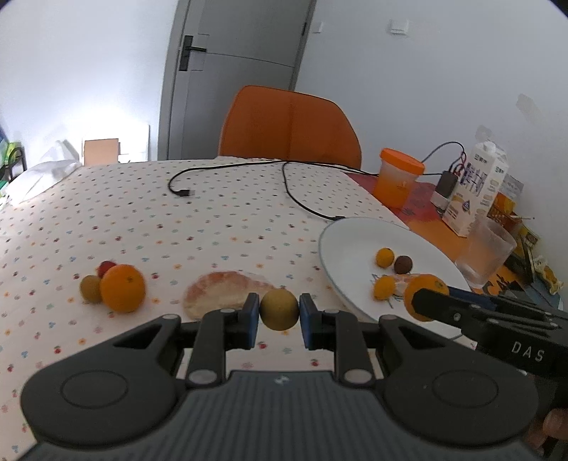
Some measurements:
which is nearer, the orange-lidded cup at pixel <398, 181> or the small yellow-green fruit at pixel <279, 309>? The small yellow-green fruit.
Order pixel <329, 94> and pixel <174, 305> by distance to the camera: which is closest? Pixel <174, 305>.
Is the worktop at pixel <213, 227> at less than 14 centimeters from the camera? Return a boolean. False
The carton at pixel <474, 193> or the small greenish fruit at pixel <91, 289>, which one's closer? The small greenish fruit.
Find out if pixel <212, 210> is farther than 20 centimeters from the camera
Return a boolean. True
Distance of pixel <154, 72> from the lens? 124 centimeters.
